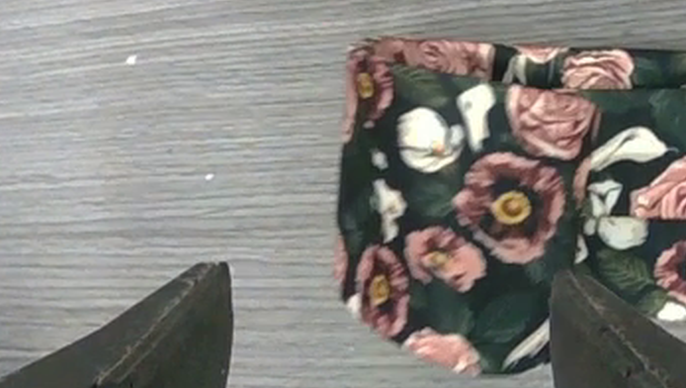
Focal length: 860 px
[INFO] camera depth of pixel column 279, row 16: 258 mm
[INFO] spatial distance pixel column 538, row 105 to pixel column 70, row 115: 175 mm
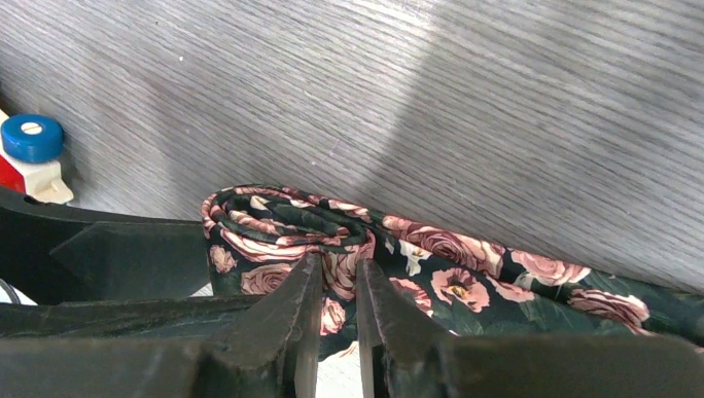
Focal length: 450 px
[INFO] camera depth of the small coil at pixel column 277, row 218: 154 mm
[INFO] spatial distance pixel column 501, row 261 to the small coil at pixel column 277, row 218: 74 mm
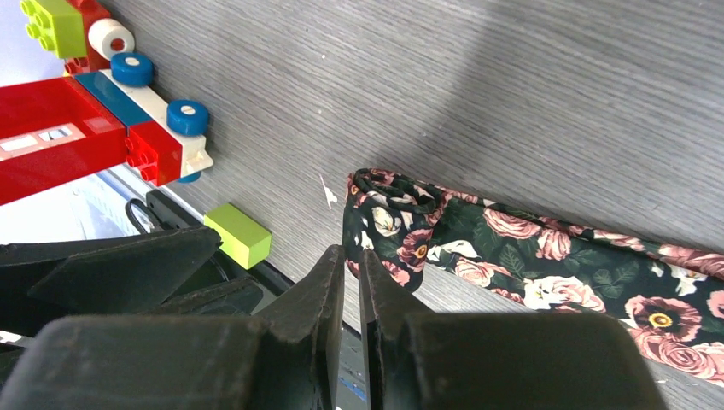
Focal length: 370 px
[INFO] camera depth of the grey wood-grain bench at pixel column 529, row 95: 148 mm
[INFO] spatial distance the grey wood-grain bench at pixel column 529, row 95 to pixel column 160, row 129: 233 mm
